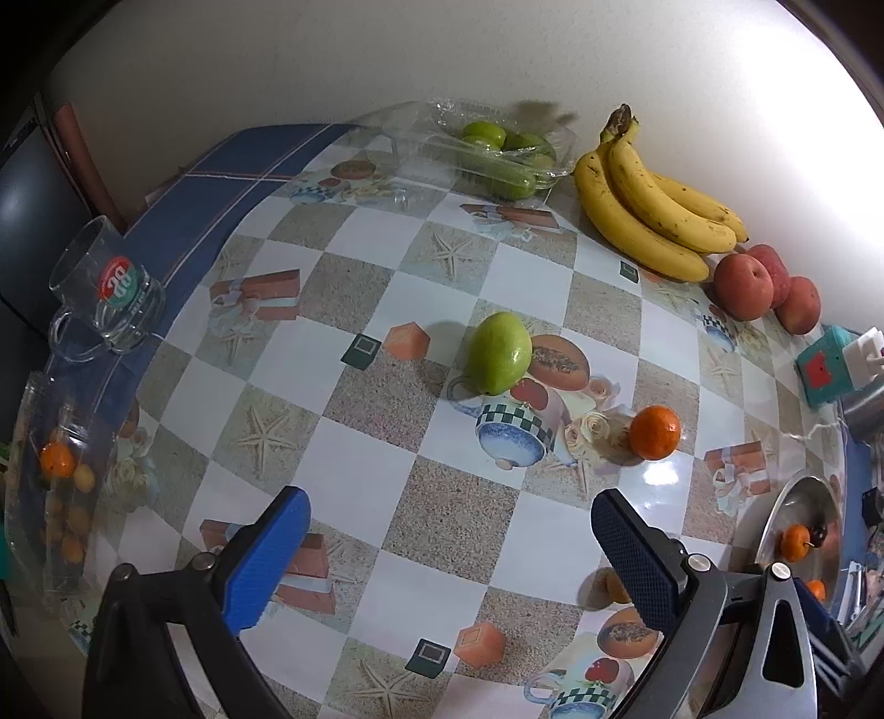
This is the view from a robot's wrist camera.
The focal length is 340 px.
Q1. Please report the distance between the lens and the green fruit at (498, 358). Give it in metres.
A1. Looks like 0.194 metres.

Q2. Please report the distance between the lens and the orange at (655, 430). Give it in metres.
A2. Looks like 0.184 metres.

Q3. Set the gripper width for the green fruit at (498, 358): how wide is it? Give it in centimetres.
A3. About 3.9 centimetres, judging by the image.

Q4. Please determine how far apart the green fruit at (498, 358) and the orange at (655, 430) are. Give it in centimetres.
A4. ~11.1 centimetres

